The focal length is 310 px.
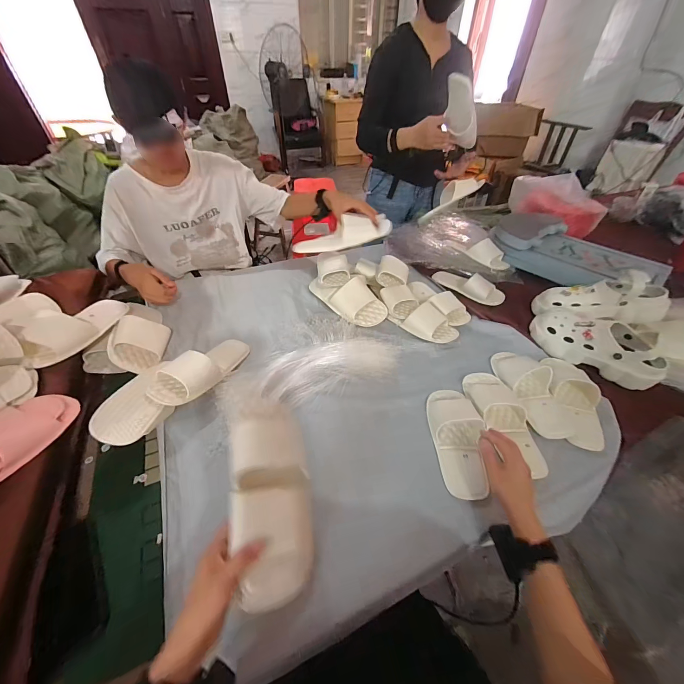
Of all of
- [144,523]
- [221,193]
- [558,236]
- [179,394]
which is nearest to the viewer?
[144,523]

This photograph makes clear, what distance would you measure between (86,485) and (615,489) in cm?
160.1

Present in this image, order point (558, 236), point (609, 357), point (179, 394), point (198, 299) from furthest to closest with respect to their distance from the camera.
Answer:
point (558, 236) > point (198, 299) > point (609, 357) > point (179, 394)

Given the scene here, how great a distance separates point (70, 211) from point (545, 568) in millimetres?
2930

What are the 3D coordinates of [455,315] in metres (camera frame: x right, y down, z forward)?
(0.329, -0.076, 0.888)

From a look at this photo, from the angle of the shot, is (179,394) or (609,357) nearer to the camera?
(179,394)

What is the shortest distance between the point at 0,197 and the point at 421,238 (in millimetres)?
2365

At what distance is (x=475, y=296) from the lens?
96.3 centimetres

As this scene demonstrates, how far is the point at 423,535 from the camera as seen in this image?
519mm

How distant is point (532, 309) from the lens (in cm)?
90.0

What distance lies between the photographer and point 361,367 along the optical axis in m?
0.719

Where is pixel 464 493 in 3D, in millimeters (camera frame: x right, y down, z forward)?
(213, 264, 533)

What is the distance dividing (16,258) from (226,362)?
190.3 centimetres

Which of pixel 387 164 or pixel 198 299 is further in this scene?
pixel 387 164

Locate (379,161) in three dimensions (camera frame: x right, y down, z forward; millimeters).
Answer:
(152, -733, 1244)

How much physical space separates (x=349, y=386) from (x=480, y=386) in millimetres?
292

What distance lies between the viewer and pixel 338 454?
60.1cm

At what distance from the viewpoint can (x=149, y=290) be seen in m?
0.779

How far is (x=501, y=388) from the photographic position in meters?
0.682

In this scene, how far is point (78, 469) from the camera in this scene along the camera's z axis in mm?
555

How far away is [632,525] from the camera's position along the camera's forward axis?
1050 mm

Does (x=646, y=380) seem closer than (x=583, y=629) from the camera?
No

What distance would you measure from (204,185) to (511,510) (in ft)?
3.997
